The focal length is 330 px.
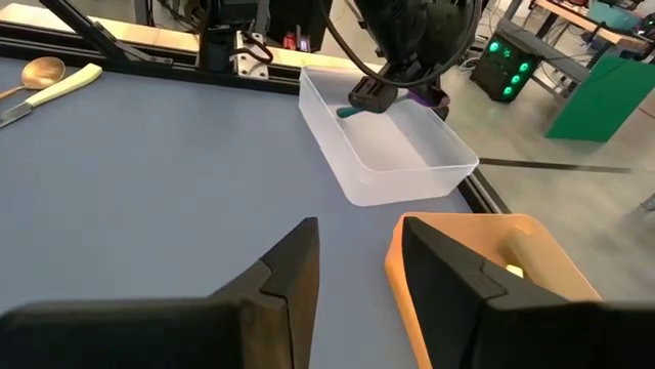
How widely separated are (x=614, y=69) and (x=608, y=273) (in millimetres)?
1644

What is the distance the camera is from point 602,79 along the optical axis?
2.52 metres

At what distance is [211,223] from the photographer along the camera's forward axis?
345 millimetres

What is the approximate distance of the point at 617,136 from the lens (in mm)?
3220

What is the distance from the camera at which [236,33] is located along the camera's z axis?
1.700ft

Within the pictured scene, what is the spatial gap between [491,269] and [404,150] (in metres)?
0.48

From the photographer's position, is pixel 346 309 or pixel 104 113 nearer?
pixel 346 309

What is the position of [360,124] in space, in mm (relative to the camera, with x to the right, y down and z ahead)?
(58, -100, 562)

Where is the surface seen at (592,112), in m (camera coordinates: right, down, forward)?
(2.197, -0.594, 2.729)

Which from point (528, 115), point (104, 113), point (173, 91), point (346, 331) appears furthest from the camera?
point (528, 115)

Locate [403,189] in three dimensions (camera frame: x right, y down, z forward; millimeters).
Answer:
(97, 6, 420)

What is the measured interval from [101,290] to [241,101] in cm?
33.3

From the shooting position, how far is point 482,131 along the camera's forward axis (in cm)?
259.8

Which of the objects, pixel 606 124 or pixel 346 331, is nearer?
pixel 346 331

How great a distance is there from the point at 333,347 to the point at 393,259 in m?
0.10

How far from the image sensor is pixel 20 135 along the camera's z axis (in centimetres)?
36.5

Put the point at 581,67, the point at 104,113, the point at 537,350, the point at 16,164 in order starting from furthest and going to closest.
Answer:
1. the point at 581,67
2. the point at 104,113
3. the point at 16,164
4. the point at 537,350

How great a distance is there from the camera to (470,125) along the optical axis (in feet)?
8.58

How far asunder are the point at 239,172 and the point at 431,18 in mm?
271

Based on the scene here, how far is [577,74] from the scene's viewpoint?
264.0 centimetres

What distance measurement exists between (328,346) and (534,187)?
236.8 centimetres

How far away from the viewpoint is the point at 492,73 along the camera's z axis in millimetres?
3098

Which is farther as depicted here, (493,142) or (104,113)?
(493,142)
